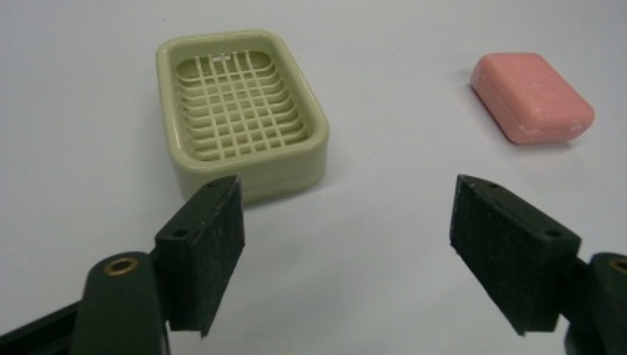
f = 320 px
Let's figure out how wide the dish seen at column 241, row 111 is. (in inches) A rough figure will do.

Something like 3 inches.

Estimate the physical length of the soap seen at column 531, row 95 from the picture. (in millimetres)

Around 86 millimetres long.

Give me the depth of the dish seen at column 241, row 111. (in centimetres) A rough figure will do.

It's about 20 centimetres away.

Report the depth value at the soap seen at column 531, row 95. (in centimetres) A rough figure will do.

The camera is 22 centimetres from the soap seen at column 531, row 95.

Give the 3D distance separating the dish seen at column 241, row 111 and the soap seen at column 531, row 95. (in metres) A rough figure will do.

About 0.19 metres, straight-line.

